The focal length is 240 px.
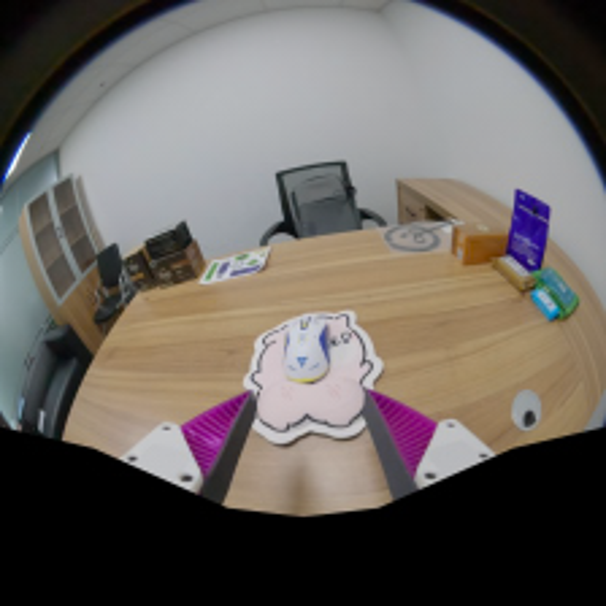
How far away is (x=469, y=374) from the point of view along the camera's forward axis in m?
0.26

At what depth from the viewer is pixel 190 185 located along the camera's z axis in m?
1.62

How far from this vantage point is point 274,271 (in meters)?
0.60

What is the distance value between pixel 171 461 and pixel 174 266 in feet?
2.32

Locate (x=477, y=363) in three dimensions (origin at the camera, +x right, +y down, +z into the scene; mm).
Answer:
(258, 91, 270)

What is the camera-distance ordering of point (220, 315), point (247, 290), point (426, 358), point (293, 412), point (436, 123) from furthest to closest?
1. point (436, 123)
2. point (247, 290)
3. point (220, 315)
4. point (426, 358)
5. point (293, 412)

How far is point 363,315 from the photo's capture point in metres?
0.41

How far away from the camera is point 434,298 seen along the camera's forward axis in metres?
0.40

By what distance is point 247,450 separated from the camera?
0.841 feet

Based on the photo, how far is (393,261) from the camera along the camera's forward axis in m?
0.53

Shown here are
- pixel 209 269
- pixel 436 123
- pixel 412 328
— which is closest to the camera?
pixel 412 328

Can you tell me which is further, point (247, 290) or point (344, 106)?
point (344, 106)

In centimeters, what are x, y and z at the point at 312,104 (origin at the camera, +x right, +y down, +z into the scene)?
(6.4, -140.5, 122.7)

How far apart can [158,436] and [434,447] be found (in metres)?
0.12

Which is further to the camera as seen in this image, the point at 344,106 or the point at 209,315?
the point at 344,106

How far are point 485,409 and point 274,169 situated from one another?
182.1cm

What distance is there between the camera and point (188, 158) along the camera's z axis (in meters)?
1.47

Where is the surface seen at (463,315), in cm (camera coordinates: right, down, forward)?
(28.4, 2.3, 34.9)

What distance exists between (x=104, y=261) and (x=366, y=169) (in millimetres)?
2690

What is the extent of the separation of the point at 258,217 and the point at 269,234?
63.4 centimetres

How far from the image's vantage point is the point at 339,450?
0.781 feet

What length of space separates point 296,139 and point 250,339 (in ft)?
5.21

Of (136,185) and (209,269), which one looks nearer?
(209,269)
